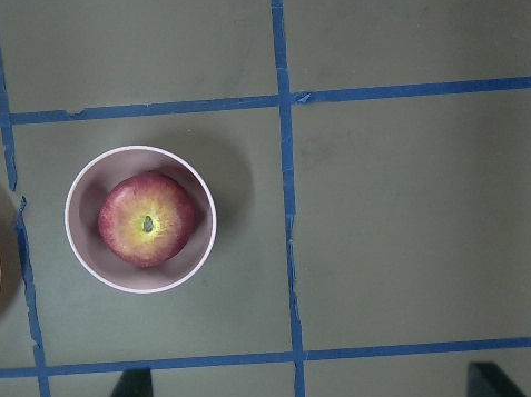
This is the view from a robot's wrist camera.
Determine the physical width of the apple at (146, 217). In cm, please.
7.2cm
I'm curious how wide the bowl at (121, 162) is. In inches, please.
4.7in
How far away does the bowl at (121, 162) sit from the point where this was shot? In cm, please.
42.7cm
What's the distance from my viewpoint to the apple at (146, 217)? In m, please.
0.393m
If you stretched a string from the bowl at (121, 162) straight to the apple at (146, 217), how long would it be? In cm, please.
6.2cm
